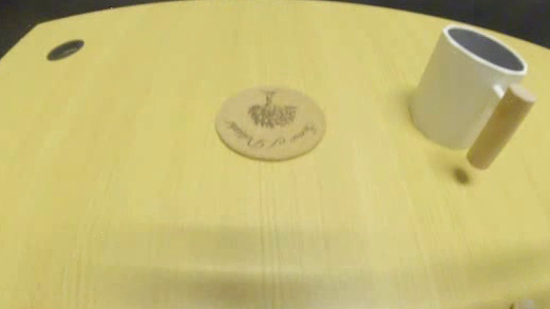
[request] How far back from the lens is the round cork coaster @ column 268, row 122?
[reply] About 11.0 inches.
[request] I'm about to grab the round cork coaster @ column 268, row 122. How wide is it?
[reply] About 3.6 inches.
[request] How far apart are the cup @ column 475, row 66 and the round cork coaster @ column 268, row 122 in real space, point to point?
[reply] About 7.1 inches.
